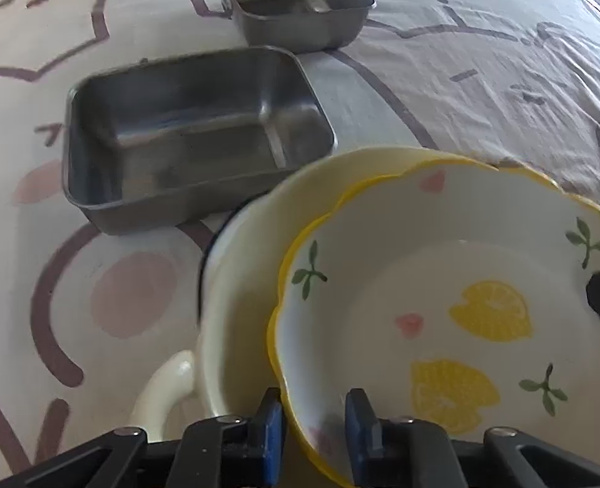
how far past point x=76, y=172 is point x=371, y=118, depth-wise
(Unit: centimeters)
9.5 cm
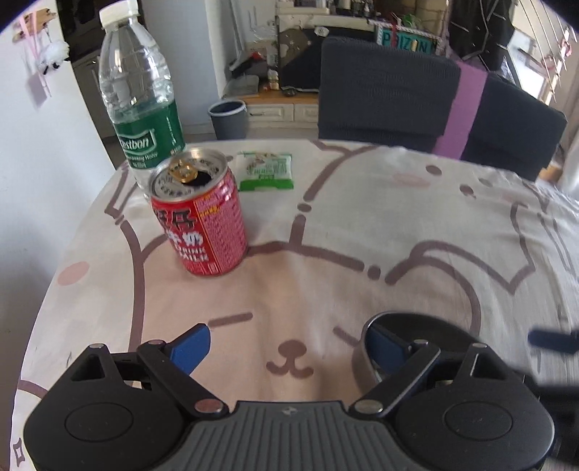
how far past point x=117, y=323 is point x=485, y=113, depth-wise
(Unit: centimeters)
39.3 cm
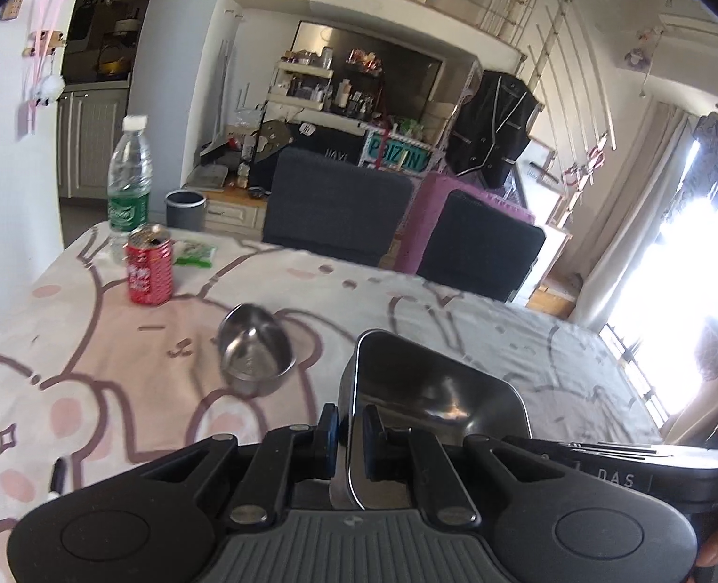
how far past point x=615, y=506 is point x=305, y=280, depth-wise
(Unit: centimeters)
51.7 cm
